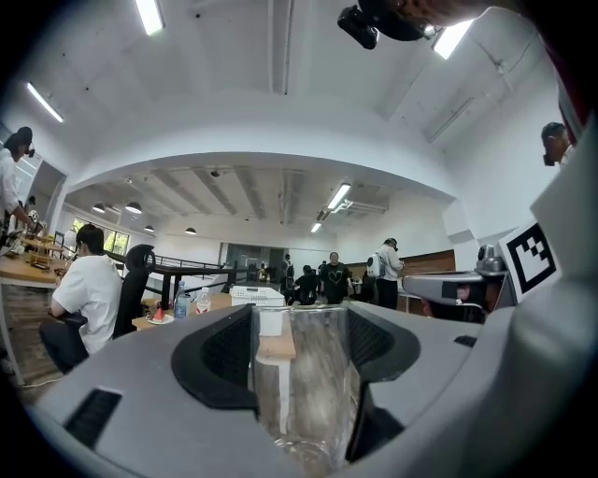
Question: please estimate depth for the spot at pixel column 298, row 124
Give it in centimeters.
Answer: 136.8

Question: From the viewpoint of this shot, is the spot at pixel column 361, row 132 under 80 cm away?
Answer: No.

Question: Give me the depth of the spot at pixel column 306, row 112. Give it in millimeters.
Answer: 1445

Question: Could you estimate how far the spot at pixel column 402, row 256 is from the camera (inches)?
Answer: 116.4

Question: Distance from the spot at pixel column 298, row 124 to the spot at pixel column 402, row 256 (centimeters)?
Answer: 347.5

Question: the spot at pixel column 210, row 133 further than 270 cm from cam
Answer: No.

